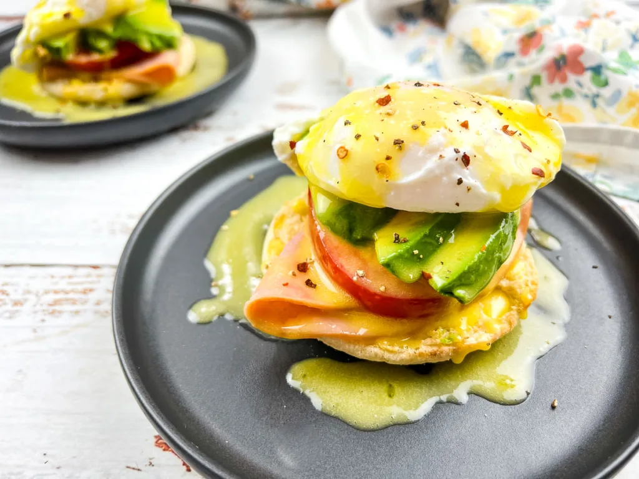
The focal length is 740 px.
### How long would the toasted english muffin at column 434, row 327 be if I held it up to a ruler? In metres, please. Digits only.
0.084

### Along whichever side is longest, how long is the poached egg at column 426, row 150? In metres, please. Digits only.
0.086

